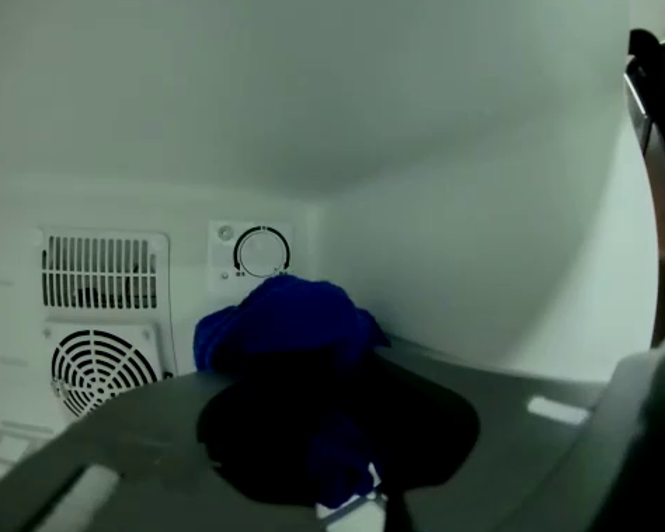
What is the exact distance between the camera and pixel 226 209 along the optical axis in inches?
5.59

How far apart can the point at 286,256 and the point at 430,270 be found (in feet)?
0.365

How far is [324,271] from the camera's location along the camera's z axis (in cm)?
17.9

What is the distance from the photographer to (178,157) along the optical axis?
85mm

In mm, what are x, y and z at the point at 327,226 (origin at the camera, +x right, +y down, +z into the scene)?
(-4, -33, 174)

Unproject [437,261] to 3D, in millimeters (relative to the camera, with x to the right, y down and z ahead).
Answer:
(53, -1, 101)

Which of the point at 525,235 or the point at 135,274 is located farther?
the point at 135,274

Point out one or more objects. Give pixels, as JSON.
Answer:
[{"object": "cloth", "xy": [288, 319]}]

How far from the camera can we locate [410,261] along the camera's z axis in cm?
11.5

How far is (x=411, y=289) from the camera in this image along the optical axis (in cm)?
11.5

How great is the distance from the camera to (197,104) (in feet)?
0.171

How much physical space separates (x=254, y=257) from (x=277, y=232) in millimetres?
27

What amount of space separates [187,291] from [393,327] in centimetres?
13.9

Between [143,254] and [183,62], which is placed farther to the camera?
[143,254]

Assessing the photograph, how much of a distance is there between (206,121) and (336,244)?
12.3 cm

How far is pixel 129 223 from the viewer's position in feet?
0.350

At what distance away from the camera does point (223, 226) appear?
0.143 metres

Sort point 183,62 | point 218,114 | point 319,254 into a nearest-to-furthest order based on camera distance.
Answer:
point 183,62, point 218,114, point 319,254
